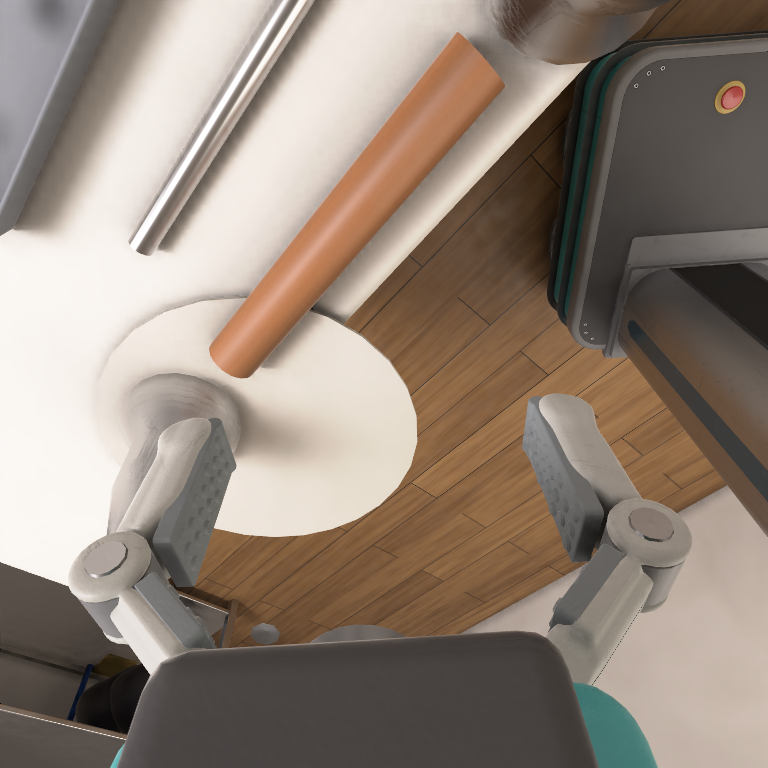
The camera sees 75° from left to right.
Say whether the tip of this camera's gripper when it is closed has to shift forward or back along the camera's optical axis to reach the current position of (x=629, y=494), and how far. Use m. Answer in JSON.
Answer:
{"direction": "back", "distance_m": 0.030}

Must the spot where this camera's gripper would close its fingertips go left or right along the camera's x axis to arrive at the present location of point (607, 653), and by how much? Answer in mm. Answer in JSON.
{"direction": "right", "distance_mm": 34}

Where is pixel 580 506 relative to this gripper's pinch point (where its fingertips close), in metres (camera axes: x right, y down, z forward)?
(0.037, 0.011, -0.031)

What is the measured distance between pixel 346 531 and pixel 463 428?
642mm

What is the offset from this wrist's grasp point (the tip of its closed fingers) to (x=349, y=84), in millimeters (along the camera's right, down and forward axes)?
(-17, -176, 157)

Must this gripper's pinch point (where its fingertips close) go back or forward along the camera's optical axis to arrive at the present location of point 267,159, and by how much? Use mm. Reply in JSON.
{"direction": "forward", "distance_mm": 178}

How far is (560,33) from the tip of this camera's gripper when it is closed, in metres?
0.223

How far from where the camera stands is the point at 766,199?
36.55 inches

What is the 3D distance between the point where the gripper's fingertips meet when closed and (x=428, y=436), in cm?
151.3

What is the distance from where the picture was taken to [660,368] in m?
0.910

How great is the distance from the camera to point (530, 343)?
1419mm

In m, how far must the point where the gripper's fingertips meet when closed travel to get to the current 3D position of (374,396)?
0.274

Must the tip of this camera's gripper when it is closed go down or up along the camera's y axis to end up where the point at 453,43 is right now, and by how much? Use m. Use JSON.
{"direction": "up", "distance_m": 0.179}

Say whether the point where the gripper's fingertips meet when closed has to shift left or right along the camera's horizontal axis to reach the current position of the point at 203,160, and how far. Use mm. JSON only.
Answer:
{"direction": "left", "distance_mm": 101}

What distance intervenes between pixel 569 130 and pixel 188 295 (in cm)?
100.8

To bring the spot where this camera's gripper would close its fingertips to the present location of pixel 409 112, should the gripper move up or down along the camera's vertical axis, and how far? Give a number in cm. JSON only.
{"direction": "up", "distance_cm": 15.1}

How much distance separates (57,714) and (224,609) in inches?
35.60

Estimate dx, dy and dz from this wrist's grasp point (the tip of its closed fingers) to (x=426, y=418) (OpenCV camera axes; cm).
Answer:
(13.5, 9.8, 145.3)

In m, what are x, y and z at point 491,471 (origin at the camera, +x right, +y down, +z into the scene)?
(0.370, 0.301, 1.722)

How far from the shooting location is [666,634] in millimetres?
1693
